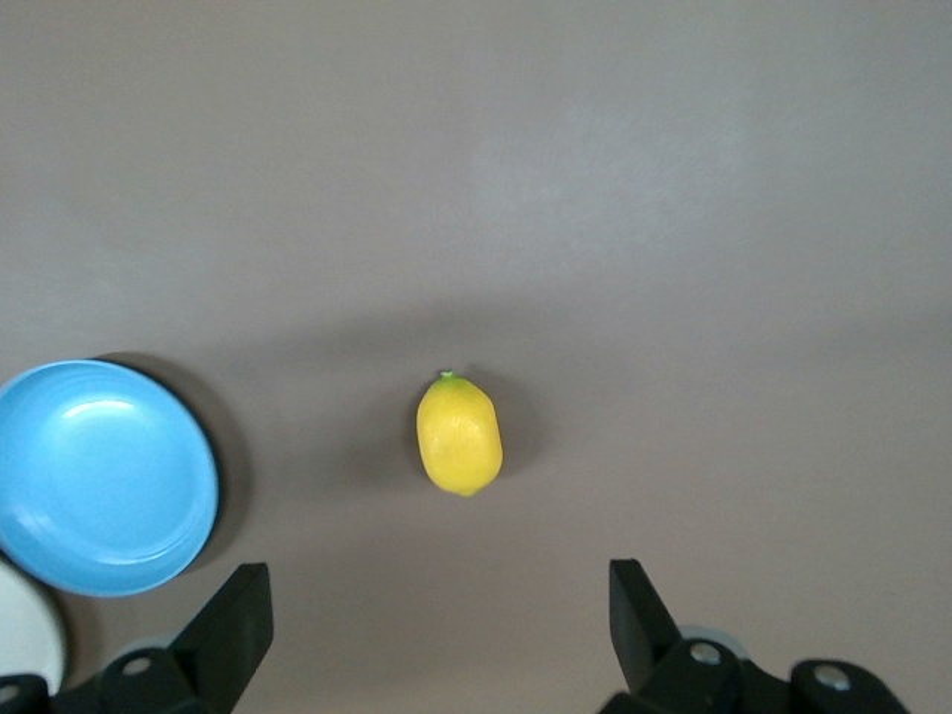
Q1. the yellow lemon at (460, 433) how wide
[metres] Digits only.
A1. 0.057

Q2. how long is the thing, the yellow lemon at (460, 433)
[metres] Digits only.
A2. 0.091

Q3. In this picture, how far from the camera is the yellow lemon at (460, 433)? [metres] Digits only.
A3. 0.392

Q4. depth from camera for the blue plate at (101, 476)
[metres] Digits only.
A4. 0.465

